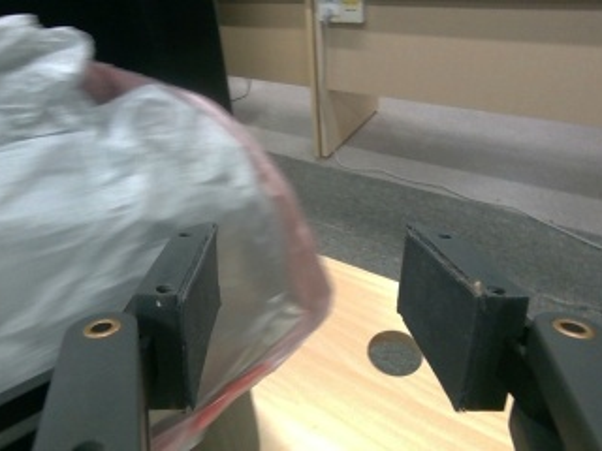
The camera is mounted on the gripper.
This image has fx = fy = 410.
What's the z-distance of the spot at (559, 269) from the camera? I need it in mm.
1282
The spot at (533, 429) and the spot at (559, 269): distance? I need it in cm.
142.5
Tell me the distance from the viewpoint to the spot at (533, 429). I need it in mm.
68
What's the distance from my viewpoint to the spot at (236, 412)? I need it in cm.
24.5
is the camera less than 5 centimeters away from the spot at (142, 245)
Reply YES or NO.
NO.
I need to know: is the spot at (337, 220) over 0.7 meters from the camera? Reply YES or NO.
YES.
